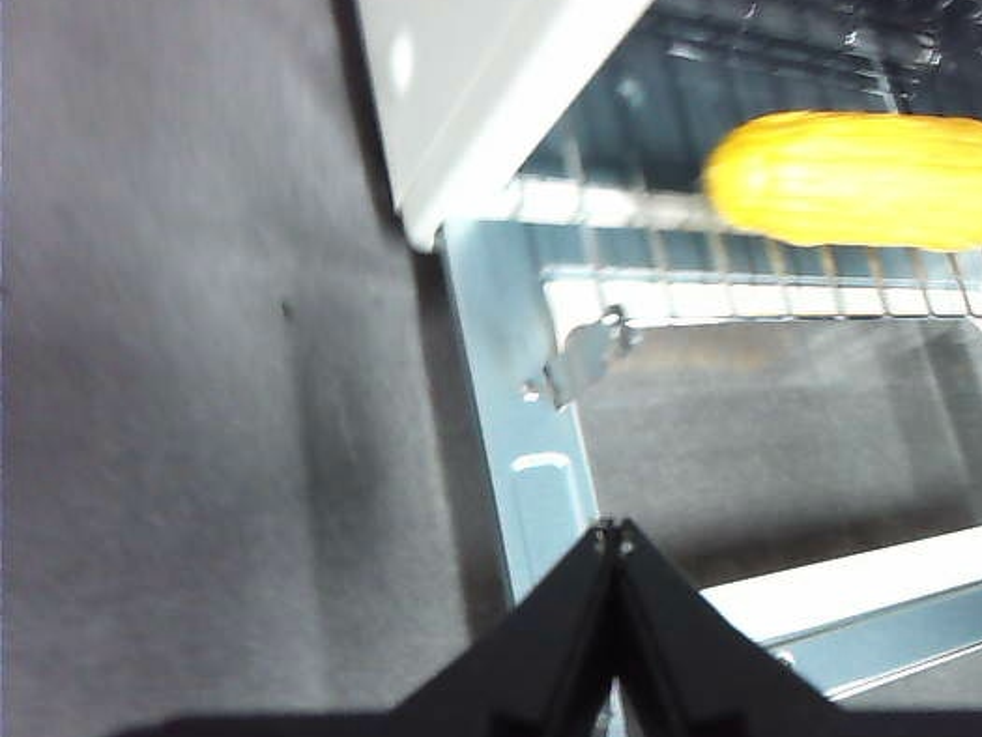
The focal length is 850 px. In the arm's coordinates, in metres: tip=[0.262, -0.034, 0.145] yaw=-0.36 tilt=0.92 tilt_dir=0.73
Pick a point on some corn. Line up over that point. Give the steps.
Corn: at (805, 178)
Spot straight below the gripper: (356, 669)
Error right in the picture: about 0.102 m
Error up in the picture: about 0.145 m
Picture right, in the arm's axes = (cos(yaw), sin(yaw)) = (cos(-0.36), sin(-0.36)) = (0.936, -0.352)
Picture up, in the arm's axes = (-sin(yaw), cos(yaw)) = (0.352, 0.936)
Move = error right * picture right + error up * picture up = 0.102 * (0.936, -0.352) + 0.145 * (0.352, 0.936) = (0.147, 0.100) m
New position = tip + move = (0.262, -0.034) + (0.147, 0.100) = (0.409, 0.066) m
Distance to move = sqrt(0.147^2 + 0.100^2) = 0.178 m
Lined up to begin with (within 0.02 m)? 0.178 >= 0.02, so no
